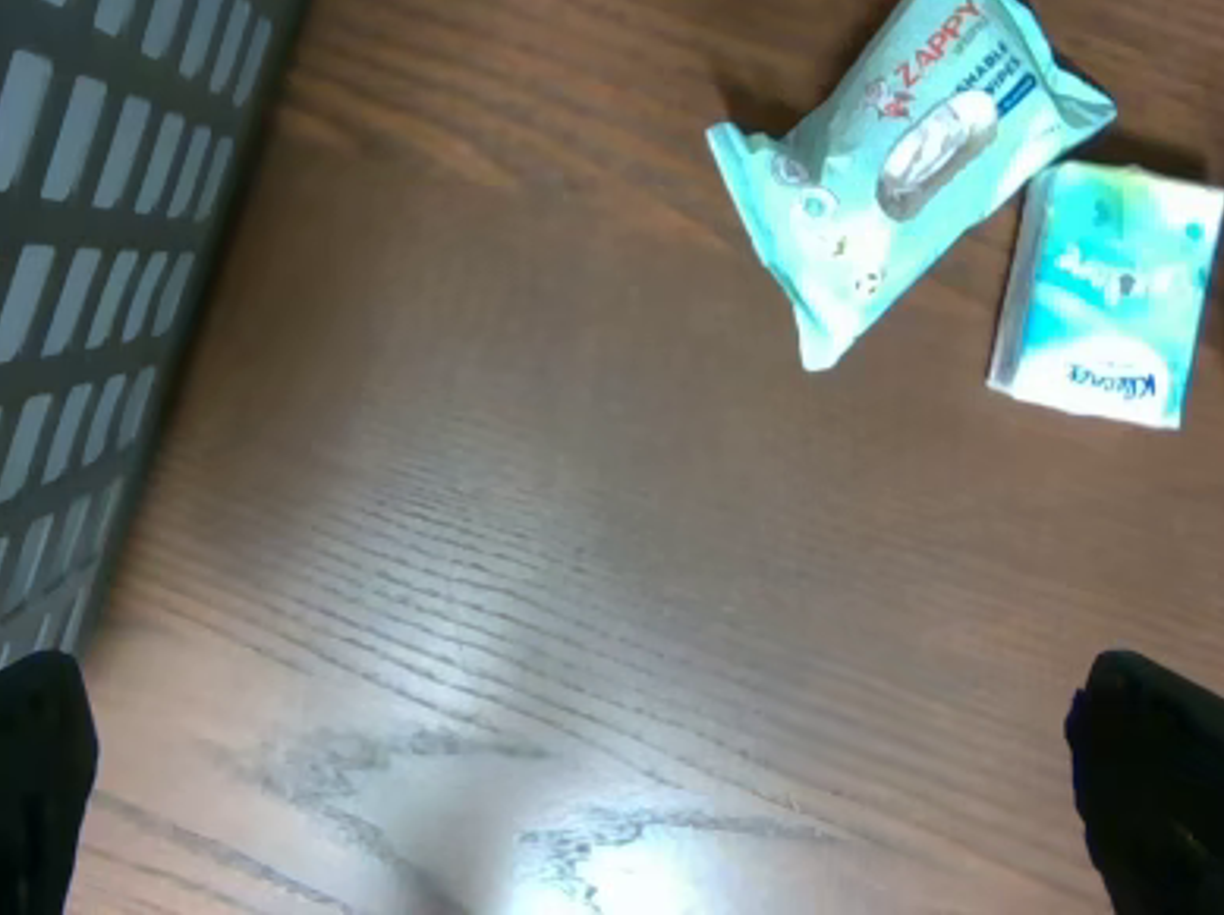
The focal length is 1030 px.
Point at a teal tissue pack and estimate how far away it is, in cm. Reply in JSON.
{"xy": [1118, 227], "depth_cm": 30.3}
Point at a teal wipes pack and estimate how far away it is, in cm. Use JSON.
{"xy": [958, 111], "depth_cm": 29.6}
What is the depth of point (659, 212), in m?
0.342
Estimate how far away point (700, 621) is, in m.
0.345
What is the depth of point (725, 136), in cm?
30.4
